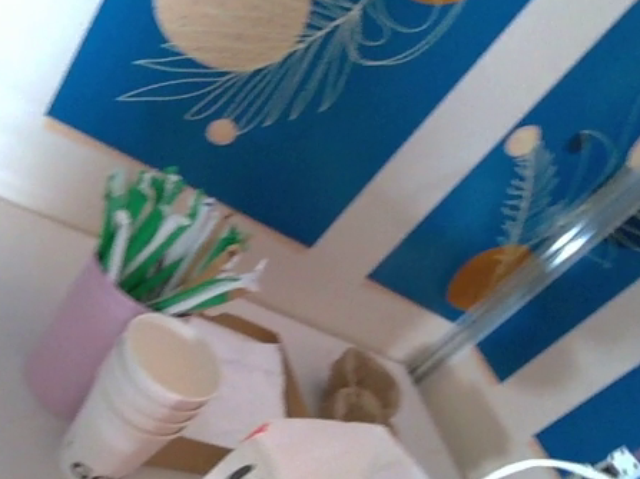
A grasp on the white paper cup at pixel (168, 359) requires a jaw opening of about 0.08 metres.
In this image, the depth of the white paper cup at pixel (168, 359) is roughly 0.43 metres.
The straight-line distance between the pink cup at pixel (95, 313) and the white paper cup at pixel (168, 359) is 0.08 metres.
